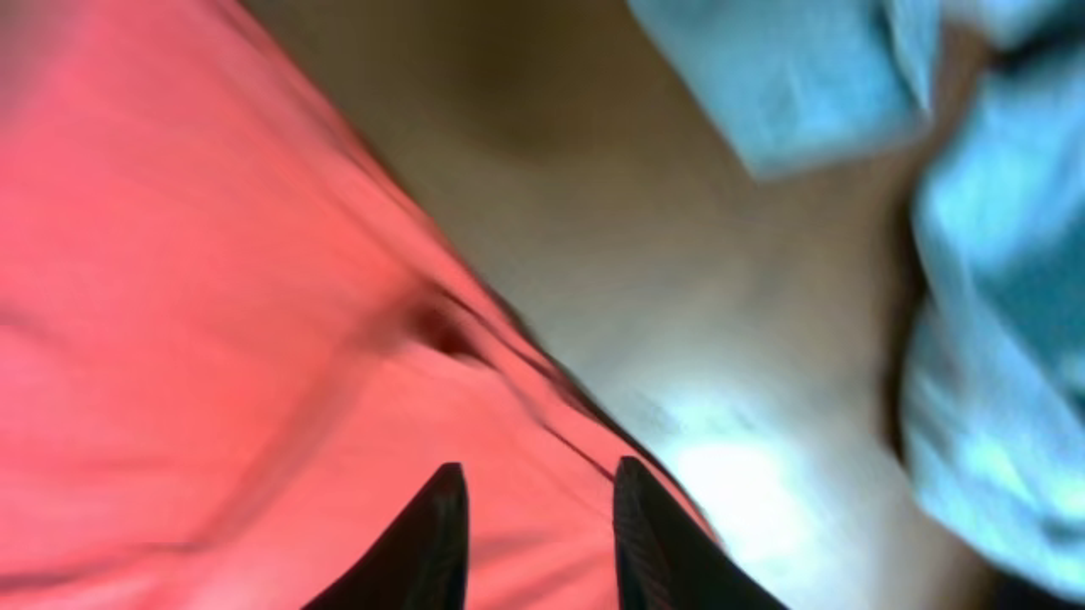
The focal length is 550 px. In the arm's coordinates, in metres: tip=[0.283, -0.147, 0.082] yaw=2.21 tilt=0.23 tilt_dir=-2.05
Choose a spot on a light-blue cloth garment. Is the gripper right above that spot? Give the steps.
Light-blue cloth garment: pixel (995, 356)
Spot straight below the gripper: (566, 349)
Gap right in the picture ≈ 0.106 m
Gap up in the picture ≈ 0.013 m
Picture right, in the arm's axes = (cos(yaw), sin(yaw)) = (cos(2.21), sin(2.21)) = (-0.597, 0.803)
Picture up, in the arm's axes = (-sin(yaw), cos(yaw)) = (-0.803, -0.597)
Move = gap right · picture right + gap up · picture up = 0.106 · (-0.597, 0.803) + 0.013 · (-0.803, -0.597) = (-0.074, 0.077) m
Target = tip + move = (0.283, -0.147) + (-0.074, 0.077) = (0.209, -0.070) m
Length of the move = √((-0.074)² + 0.077²) = 0.107 m
Lined up (within 0.02 m)? 0.107 ≥ 0.02, so no
